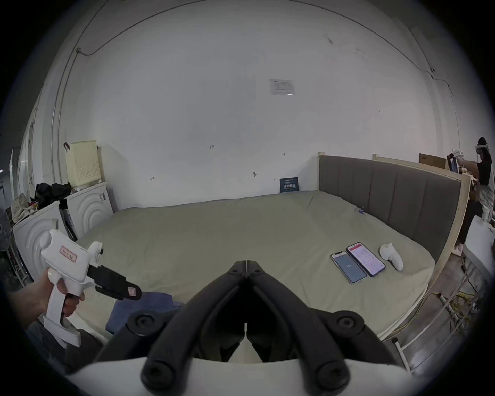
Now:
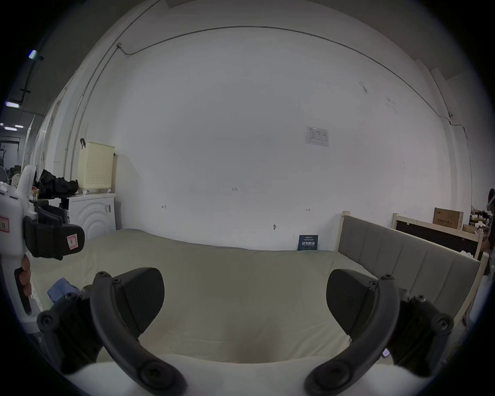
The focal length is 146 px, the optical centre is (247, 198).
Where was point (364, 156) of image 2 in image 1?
[334, 101]
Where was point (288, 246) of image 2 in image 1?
[271, 190]
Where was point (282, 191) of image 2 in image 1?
[255, 140]
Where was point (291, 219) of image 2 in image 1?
[269, 164]
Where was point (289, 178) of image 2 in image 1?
[260, 128]
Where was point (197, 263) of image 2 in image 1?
[189, 215]
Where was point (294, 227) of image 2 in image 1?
[273, 171]
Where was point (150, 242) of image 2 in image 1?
[146, 212]
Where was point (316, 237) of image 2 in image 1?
[296, 179]
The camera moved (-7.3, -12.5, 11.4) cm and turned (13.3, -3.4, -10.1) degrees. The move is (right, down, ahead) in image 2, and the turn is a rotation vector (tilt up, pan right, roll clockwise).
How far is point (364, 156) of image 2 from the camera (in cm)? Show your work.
Match in image 1: (334, 101)
Lens distortion: too large to triangulate
Depth ≈ 109.8 cm
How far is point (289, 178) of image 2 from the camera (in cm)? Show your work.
Match in image 1: (260, 128)
Lens distortion: too large to triangulate
Depth ≈ 113.1 cm
